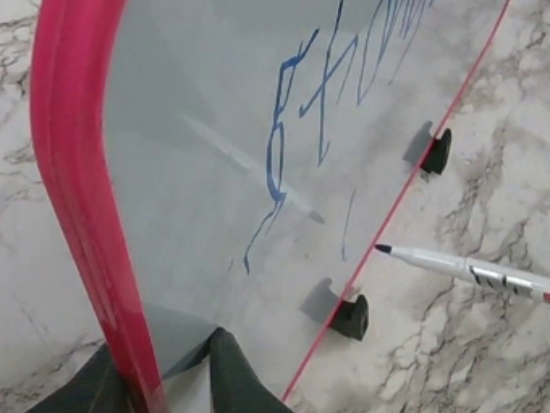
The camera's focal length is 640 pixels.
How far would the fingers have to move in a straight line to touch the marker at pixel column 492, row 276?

16.1 cm

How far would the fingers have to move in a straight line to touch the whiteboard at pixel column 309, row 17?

7.8 cm

